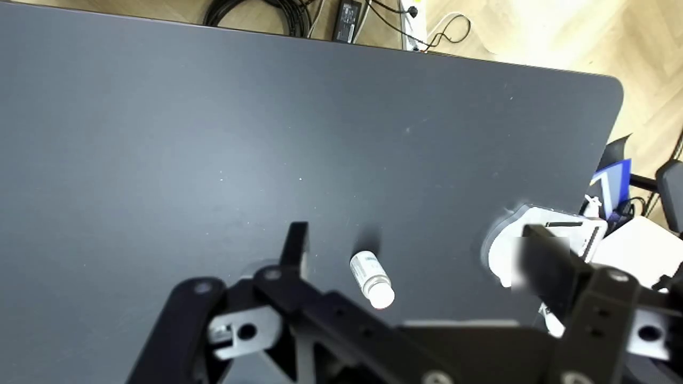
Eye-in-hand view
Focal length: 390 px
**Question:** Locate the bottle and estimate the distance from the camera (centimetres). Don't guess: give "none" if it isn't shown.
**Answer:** x=371, y=278, 65 centimetres

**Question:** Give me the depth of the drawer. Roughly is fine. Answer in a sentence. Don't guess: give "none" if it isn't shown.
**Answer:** none

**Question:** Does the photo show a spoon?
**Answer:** no

